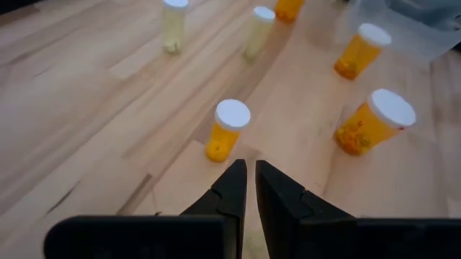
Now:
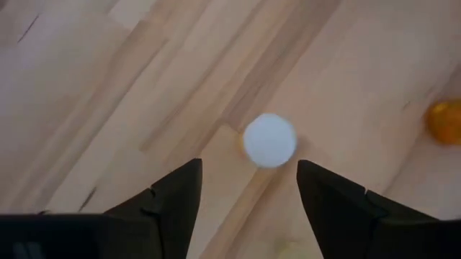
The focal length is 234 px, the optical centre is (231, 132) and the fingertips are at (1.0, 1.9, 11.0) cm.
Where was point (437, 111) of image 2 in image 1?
[340, 133]
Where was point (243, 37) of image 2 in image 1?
[206, 88]
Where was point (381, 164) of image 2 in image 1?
[315, 169]
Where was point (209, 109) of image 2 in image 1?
[180, 131]
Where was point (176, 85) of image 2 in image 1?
[155, 114]
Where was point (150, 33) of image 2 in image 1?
[138, 82]
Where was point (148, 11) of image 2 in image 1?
[139, 70]
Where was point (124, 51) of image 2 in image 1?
[117, 90]
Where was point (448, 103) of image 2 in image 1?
[344, 127]
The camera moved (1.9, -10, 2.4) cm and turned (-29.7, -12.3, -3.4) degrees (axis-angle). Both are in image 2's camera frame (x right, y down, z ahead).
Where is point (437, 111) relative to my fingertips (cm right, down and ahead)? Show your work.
Match in image 1: (340, 133)
Lens distortion: small
With the camera's turn undone = (340, 133) rotated by (29.7, 12.3, 3.4) degrees = (438, 0)
Disparity in y = 0 - 111 = -111 px
Pixels from centre = 0 - 132 = -132 px
Depth = (focal length * move down - pixels from centre * move ahead) / disparity = (234 * (-10) - (-132) * 2.4) / (-111) = (-2340 - (-316.8)) / (-111) = -2023.2 / (-111) = 18.2 cm
Right of the camera ~ 16.2 cm
Down from the camera ~ -1.6 cm
From the fingertips = (right, down, depth) - fingertips = (16.2, -1.6, 18.2) - (1.0, 1.9, 11.0) = (15.2, -3.5, 7.2) cm
Would closing now pinch that exact spot? no
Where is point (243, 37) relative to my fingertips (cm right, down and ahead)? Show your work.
Match in image 1: (206, 88)
Lens distortion: small
With the camera's turn undone = (206, 88) rotated by (29.7, 12.3, 3.4) degrees = (266, -68)
Disparity in y = -68 - 37 = -105 px
Pixels from centre = -68 - 132 = -200 px
Depth = (focal length * move down - pixels from centre * move ahead) / disparity = (234 * (-10) - (-200) * 2.4) / (-105) = (-2340 - (-480)) / (-105) = -1860 / (-105) = 17.7 cm
Right of the camera = (x - centre x) * depth / focal length = (243 - 231) * 17.7 / 234 = 0.9 cm
Down from the camera = (y - centre y) * depth / focal length = (37 - 132) * 17.7 / 234 = -7.2 cm
From the fingertips = (right, down, depth) - fingertips = (0.9, -7.2, 17.7) - (1.0, 1.9, 11.0) = (-0.1, -9.1, 6.7) cm
Would closing now pinch that exact spot? no
